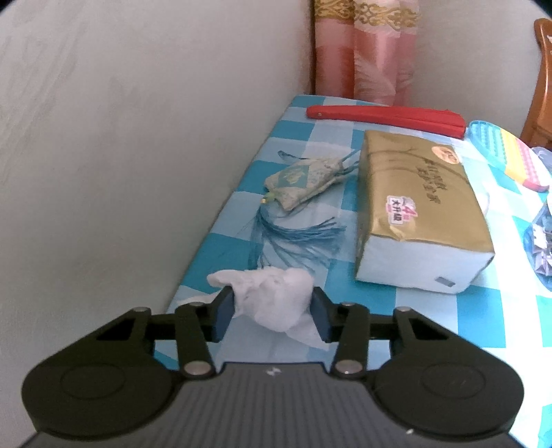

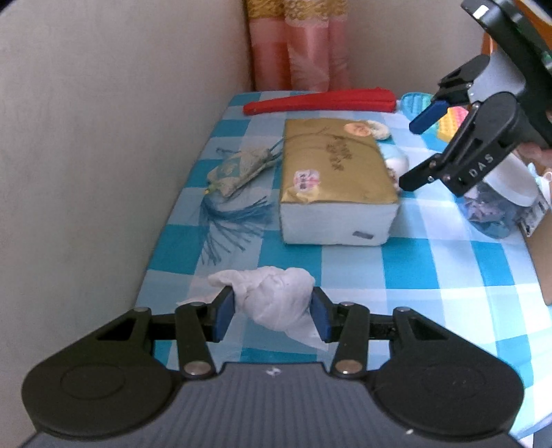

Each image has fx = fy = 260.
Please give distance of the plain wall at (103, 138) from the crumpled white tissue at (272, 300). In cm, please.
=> I get 17.1 centimetres.
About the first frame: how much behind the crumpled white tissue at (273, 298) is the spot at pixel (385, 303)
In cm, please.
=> 3.3 centimetres.
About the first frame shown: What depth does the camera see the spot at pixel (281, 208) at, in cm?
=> The camera is 23.6 centimetres from the spot at pixel (281, 208).
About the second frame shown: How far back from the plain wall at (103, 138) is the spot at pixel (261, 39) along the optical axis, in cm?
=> About 32.7 centimetres further away.
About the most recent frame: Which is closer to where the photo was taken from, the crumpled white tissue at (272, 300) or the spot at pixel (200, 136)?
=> the crumpled white tissue at (272, 300)
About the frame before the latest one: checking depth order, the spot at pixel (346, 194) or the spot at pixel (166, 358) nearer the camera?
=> the spot at pixel (166, 358)
